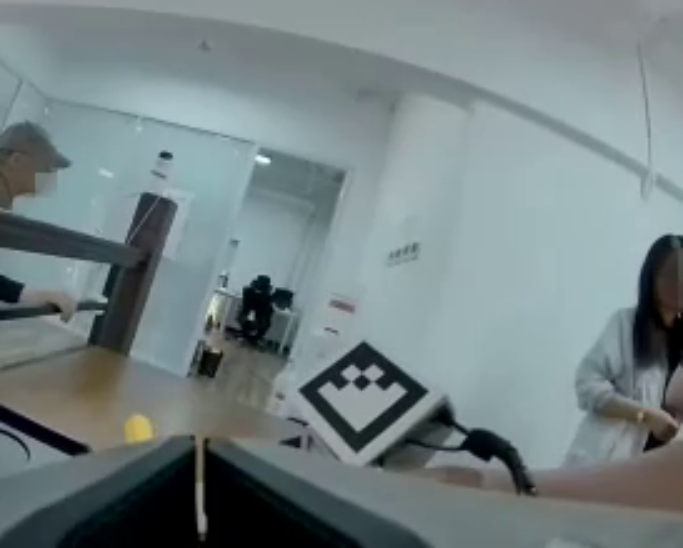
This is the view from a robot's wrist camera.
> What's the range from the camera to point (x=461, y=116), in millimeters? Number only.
1987
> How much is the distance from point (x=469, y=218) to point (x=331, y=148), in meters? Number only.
2.049
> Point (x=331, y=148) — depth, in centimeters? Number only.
347.2
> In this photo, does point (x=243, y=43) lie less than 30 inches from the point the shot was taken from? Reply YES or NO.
NO.
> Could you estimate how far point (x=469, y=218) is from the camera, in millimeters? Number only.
1748
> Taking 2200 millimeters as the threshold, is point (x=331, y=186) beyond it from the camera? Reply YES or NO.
YES.
